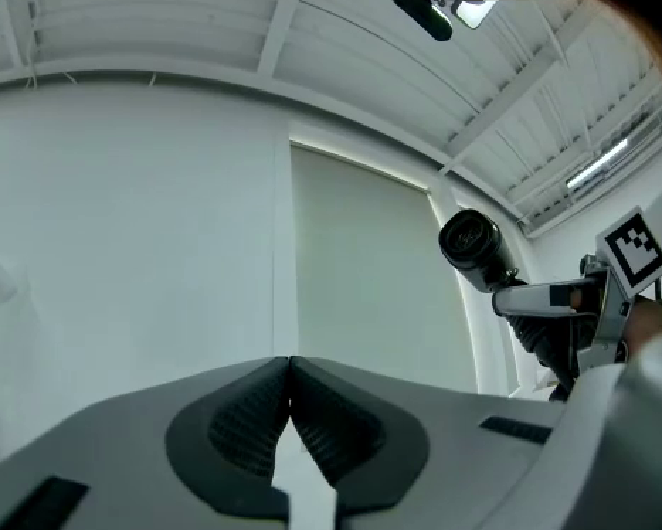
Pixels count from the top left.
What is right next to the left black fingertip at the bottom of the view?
The other black fingertip
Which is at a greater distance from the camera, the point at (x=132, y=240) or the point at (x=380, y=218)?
The point at (x=380, y=218), it's more distant.
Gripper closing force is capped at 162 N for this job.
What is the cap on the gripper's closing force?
162 N
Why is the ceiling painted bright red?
The ceiling isn't red; it is white.
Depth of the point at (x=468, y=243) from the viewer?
Depth: 8.6 inches.
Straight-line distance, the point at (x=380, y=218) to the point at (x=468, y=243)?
Approximately 58.4 inches.
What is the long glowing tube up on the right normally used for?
Lighting the room
